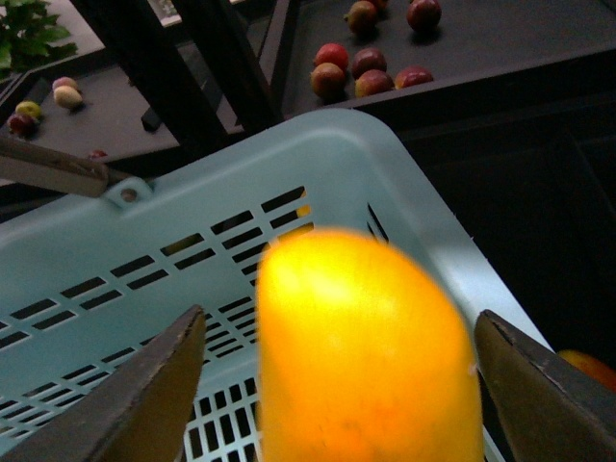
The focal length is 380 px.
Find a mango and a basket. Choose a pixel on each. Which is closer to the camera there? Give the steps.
Mango: pixel (366, 356), depth ≈ 8.8 cm
Basket: pixel (240, 182), depth ≈ 19.3 cm
Comparison: 8.8 < 19.3
Closer: mango
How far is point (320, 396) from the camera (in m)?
0.09
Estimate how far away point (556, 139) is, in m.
0.59
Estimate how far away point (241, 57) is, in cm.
62.8
